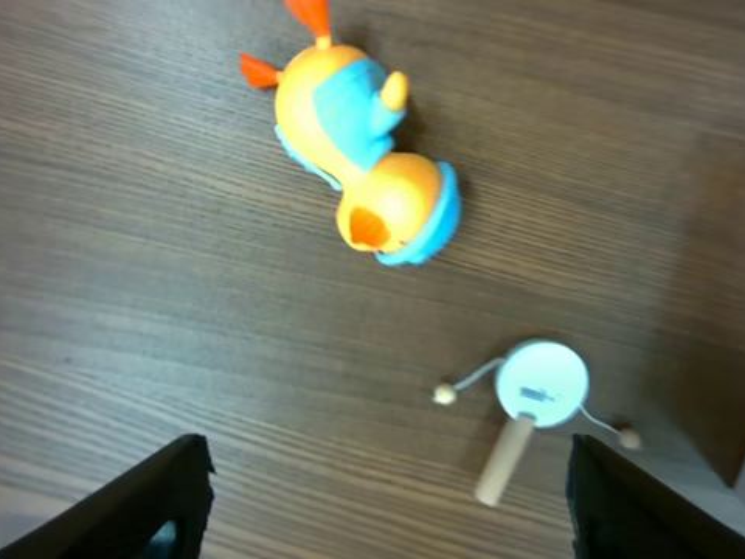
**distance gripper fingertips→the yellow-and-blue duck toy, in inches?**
6.0 inches

